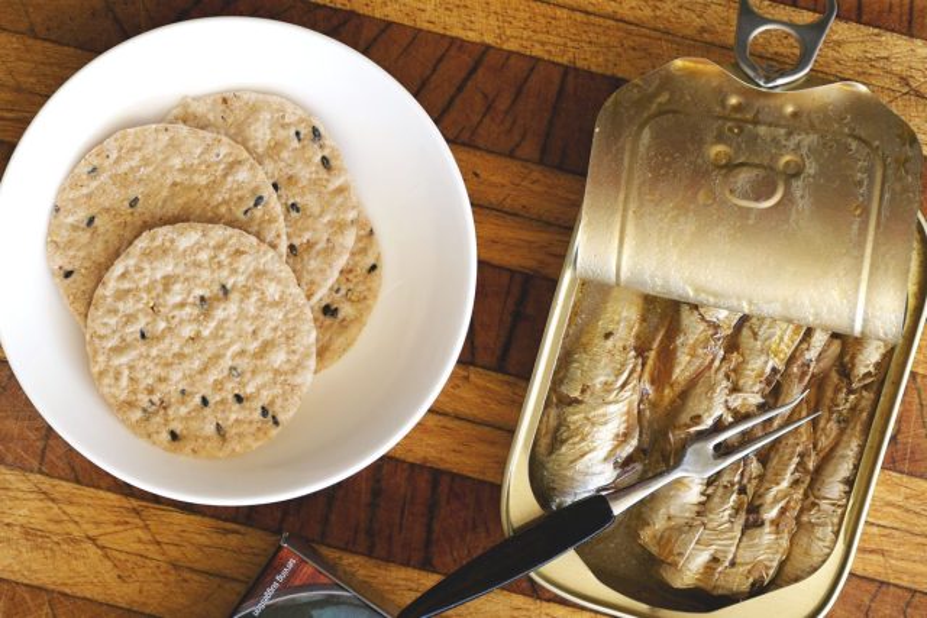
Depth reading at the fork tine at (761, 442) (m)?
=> 0.265 metres
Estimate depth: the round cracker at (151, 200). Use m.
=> 0.257 metres
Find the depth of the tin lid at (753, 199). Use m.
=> 0.256 metres
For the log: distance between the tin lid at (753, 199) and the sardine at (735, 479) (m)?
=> 0.055 metres
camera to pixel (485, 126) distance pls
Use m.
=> 0.273 metres
